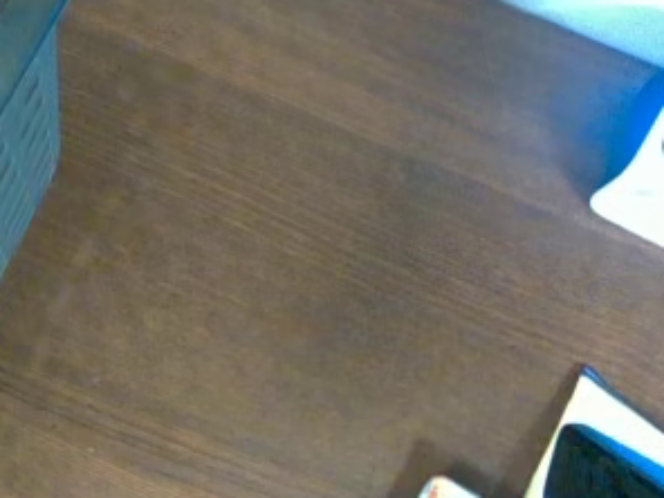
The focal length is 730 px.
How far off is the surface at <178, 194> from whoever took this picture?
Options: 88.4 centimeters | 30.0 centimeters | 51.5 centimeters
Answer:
51.5 centimeters
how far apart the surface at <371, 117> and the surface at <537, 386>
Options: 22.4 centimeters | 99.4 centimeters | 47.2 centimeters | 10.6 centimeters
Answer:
22.4 centimeters
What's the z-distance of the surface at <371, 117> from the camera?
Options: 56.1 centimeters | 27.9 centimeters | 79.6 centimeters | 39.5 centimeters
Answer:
56.1 centimeters
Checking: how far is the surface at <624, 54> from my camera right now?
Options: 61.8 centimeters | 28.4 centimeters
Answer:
61.8 centimeters
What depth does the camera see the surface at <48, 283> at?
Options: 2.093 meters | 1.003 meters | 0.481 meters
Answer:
0.481 meters
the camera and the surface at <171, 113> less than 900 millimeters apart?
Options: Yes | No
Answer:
Yes
